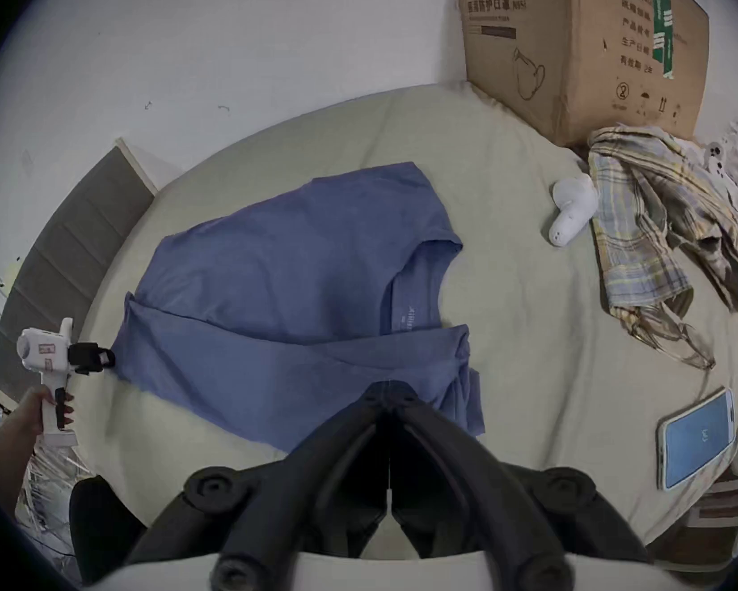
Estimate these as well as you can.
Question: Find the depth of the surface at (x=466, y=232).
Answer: 10.8 in

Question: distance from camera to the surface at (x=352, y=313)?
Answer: 9.9 in

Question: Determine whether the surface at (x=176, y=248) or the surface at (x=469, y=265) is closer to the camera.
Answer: The surface at (x=469, y=265)

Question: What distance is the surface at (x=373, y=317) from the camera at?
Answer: 9.5 in

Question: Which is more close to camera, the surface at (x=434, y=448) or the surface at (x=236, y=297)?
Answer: The surface at (x=434, y=448)

